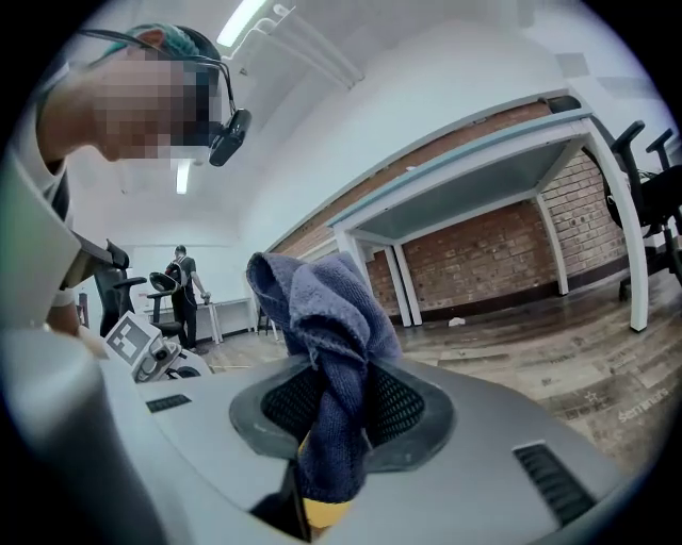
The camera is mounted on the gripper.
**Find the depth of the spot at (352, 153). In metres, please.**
1.418 m.

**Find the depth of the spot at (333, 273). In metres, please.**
0.101 m.

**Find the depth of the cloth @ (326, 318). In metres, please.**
0.087 m.

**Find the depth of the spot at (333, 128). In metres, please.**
1.551 m.

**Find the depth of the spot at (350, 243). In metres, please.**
0.728 m.

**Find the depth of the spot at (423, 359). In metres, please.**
0.683 m.

